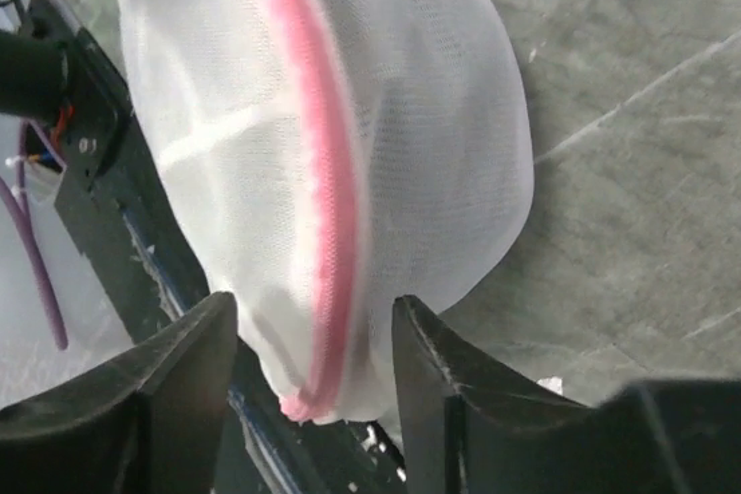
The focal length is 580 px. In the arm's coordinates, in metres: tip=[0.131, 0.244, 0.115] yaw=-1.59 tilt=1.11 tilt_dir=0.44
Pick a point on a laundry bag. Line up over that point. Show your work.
Laundry bag: pixel (324, 76)
Going straight down, the gripper lands at: (315, 304)
Gap right in the image ~ 0.024 m
Gap up in the image ~ 0.049 m
Image right, in the arm's axes = (cos(yaw), sin(yaw)) = (cos(-1.59), sin(-1.59)) = (-0.019, -1.000)
Image up, in the arm's axes = (-sin(yaw), cos(yaw)) = (1.000, -0.019)
Move = gap right * image right + gap up * image up = 0.024 * (-0.019, -1.000) + 0.049 * (1.000, -0.019) = (0.049, -0.025) m
Target = tip + move = (0.131, 0.244) + (0.049, -0.025) = (0.180, 0.219) m
Distance to move = sqrt(0.049**2 + (-0.025)**2) = 0.055 m
Lined up to begin with (within 0.02 m)? 0.055 >= 0.02, so no
